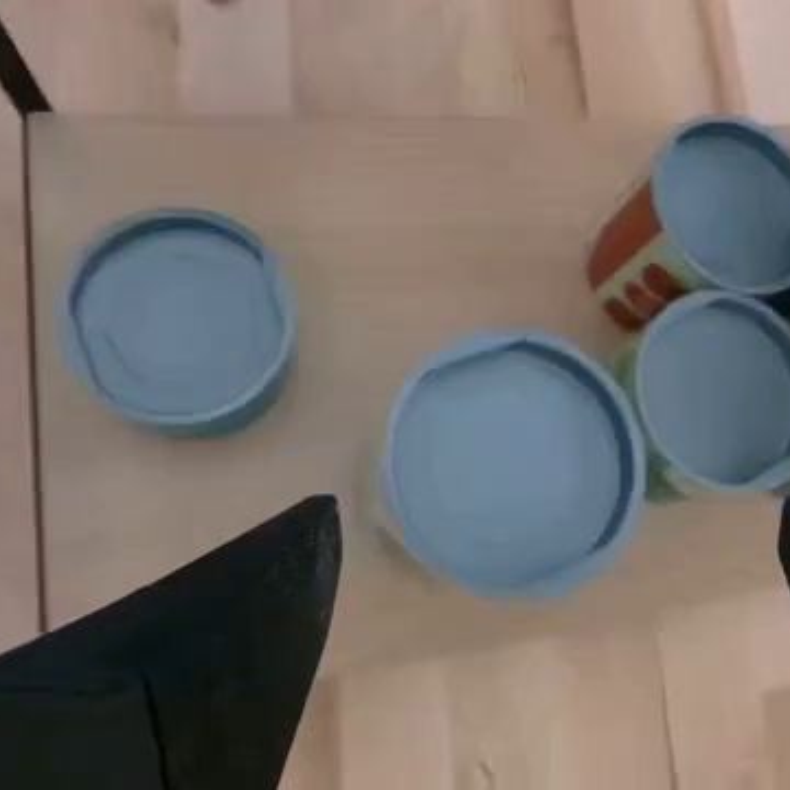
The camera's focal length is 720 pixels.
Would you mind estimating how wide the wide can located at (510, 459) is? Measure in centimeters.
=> 6.2
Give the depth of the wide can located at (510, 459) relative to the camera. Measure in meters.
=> 0.169
